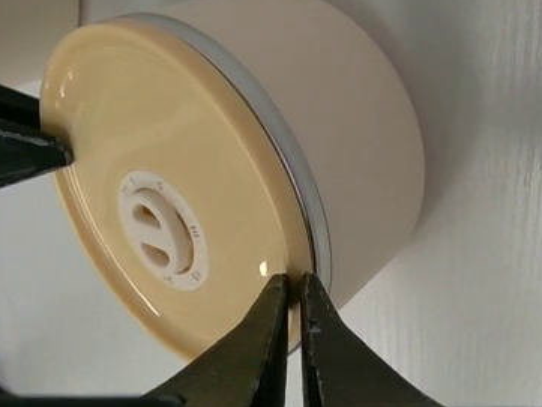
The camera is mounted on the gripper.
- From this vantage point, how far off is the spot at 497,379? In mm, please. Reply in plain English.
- Around 213 millimeters.
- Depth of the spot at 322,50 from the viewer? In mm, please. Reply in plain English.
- I'd say 169 millimeters.
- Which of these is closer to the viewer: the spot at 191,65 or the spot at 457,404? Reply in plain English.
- The nearer one is the spot at 191,65.
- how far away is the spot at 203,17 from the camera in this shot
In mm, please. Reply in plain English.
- About 160 millimeters from the camera.
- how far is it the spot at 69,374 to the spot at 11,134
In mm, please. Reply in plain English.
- Close to 349 millimeters.
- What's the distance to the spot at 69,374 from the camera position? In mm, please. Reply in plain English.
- Depth: 491 millimeters.
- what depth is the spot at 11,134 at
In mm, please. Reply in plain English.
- I'd estimate 193 millimeters.
